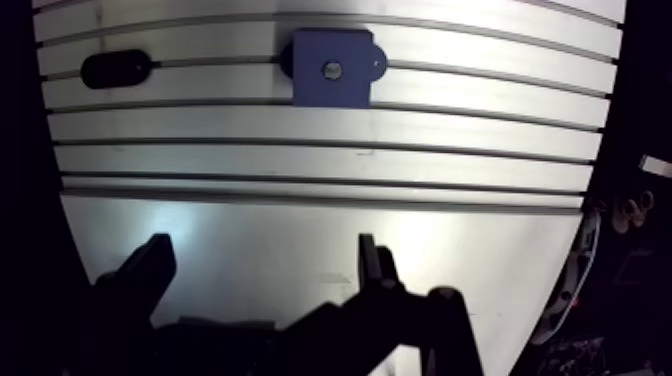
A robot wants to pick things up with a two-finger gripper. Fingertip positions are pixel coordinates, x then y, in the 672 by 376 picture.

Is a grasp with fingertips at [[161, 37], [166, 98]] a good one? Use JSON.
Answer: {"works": false, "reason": "misses"}

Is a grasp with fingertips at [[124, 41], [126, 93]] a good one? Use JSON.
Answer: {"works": true}

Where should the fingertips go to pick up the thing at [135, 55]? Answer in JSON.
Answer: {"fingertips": [[113, 43], [117, 96]]}

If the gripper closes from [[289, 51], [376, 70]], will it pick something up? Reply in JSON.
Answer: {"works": true}

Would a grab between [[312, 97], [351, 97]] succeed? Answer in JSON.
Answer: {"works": false, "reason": "too_narrow"}

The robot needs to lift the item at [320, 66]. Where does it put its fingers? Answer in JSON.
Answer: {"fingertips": [[289, 63], [377, 67]]}

